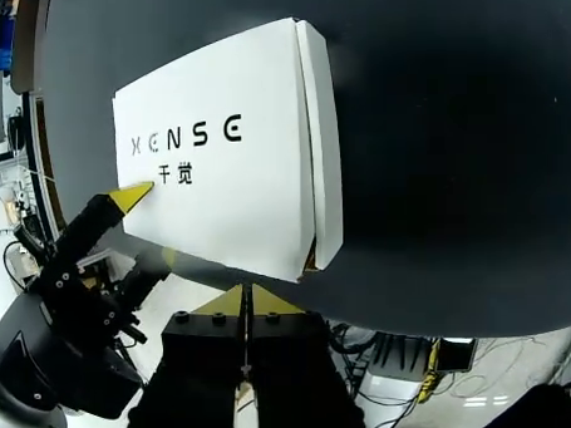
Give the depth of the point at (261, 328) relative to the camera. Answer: Approximately 3.1 in.
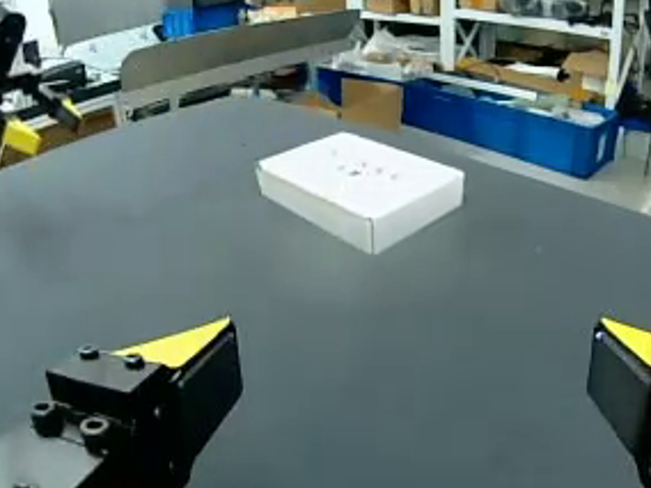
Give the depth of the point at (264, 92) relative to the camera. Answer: Approximately 121.3 in.
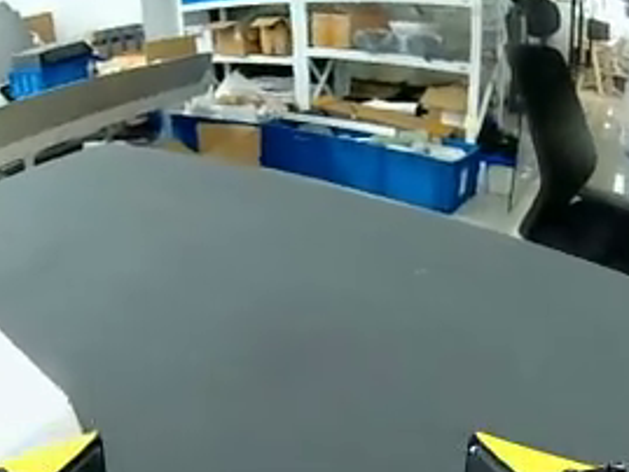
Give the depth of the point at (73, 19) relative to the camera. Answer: Approximately 125.1 in.
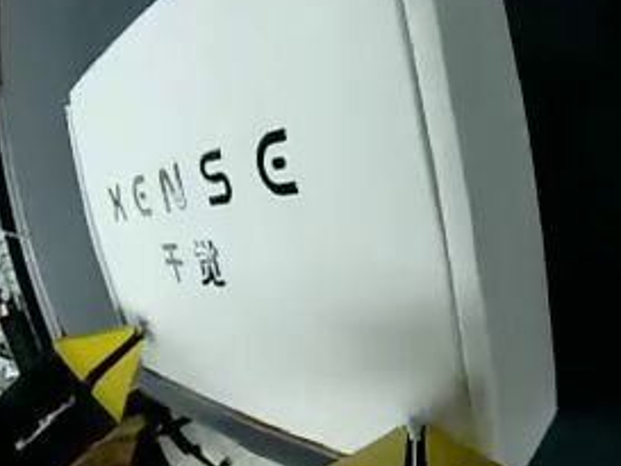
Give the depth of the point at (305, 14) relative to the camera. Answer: Approximately 3.4 in.
